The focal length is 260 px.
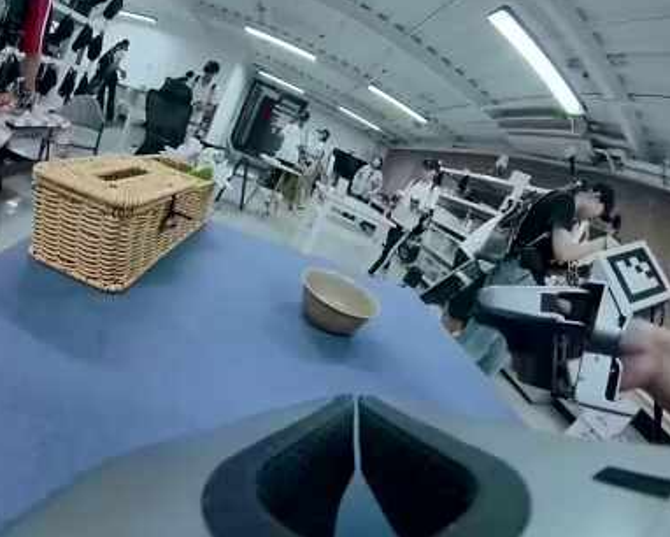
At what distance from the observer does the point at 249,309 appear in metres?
0.319

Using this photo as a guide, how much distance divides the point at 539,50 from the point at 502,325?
2326 mm

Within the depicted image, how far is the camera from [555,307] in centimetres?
20.3

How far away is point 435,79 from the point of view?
3.220 m

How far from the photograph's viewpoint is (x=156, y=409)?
15.8cm

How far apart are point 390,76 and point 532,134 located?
2567 mm

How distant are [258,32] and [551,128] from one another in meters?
4.340

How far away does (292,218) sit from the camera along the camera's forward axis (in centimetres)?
406.6

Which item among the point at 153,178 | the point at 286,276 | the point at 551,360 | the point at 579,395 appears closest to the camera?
the point at 579,395

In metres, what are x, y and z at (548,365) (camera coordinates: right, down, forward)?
(0.221, 0.104, 0.220)

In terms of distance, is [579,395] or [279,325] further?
[279,325]

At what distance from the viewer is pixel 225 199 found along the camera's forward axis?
3.438 metres

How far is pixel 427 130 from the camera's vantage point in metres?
4.599

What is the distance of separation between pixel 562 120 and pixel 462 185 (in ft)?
5.280

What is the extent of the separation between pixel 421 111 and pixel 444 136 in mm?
650

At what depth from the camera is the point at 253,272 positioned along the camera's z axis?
0.405 m

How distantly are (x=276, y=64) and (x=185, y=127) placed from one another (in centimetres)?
385.8

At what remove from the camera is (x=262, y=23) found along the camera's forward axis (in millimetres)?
3578

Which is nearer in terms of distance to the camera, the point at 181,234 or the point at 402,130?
the point at 181,234

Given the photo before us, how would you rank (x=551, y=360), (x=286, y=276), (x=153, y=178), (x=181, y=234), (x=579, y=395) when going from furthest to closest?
(x=286, y=276), (x=181, y=234), (x=153, y=178), (x=551, y=360), (x=579, y=395)

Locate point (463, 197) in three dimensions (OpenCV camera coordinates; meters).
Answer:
(1.889, -1.048, 3.558)

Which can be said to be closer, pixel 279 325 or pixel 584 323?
pixel 584 323

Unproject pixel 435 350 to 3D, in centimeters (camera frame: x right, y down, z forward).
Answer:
(17.7, 14.5, 43.8)
